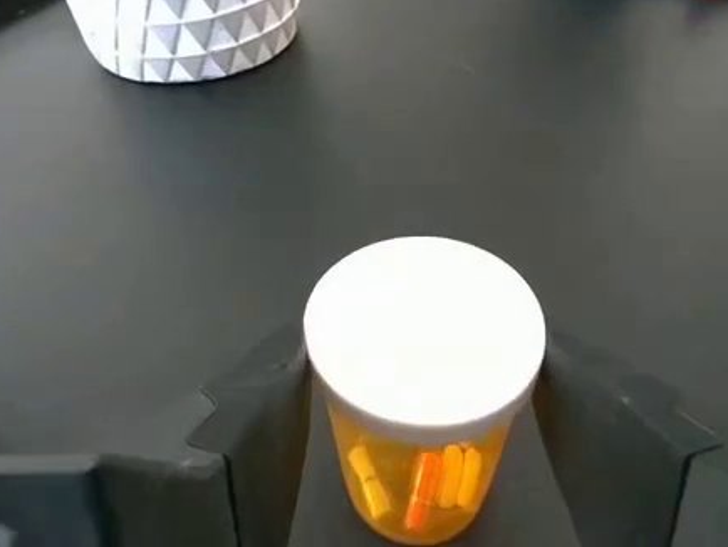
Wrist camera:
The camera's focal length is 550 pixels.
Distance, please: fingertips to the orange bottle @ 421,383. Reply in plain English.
My estimate: 2.1 cm.
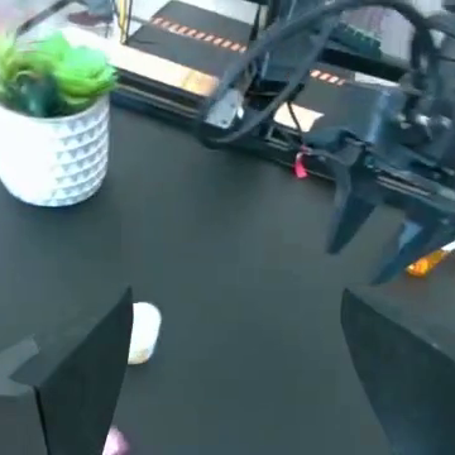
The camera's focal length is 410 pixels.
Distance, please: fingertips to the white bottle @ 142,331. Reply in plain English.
My estimate: 25.4 cm.
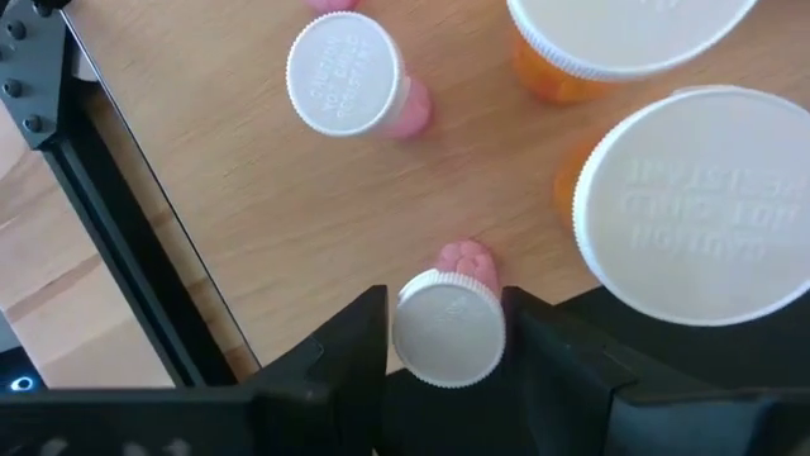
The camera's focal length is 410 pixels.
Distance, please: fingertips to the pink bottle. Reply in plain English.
My estimate: 1.4 cm.
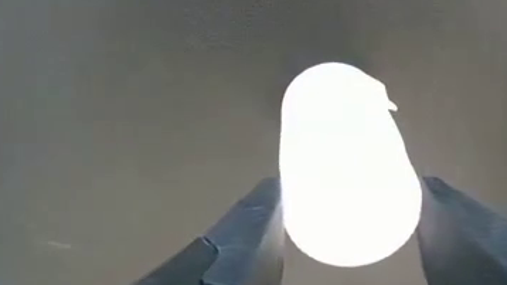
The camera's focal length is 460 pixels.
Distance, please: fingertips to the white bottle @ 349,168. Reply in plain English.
My estimate: 1.9 cm.
